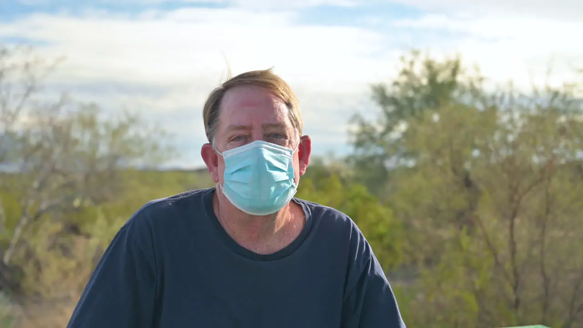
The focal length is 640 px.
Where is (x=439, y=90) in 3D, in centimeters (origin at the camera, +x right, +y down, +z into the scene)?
(258, -129, 1112)

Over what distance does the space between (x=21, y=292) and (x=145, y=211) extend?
33.4ft

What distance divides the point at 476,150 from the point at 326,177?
8.58ft

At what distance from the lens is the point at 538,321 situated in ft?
23.4

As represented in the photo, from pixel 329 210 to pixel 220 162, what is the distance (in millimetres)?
447

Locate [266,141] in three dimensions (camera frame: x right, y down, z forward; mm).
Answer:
(-86, -78, 2207)

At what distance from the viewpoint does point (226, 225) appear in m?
2.25

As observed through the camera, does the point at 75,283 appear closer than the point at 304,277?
No

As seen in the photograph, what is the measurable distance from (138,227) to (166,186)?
32.4 feet

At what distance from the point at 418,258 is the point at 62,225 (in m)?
6.85

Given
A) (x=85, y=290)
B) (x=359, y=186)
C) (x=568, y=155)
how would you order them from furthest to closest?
(x=359, y=186) → (x=568, y=155) → (x=85, y=290)

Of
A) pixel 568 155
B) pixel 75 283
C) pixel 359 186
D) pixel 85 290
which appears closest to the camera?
pixel 85 290

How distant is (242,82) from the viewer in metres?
2.21

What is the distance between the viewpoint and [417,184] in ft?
24.8

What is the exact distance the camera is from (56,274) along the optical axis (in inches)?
410

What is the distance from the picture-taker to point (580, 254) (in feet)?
23.1

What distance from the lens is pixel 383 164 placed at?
1188 cm

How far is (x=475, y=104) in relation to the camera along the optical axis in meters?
7.75

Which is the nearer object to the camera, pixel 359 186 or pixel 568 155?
pixel 568 155

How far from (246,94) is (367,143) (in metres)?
9.89

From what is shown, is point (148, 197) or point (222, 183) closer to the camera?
point (222, 183)

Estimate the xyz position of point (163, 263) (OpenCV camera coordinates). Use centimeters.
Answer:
(-43, 33, 212)

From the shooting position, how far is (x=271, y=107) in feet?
7.08
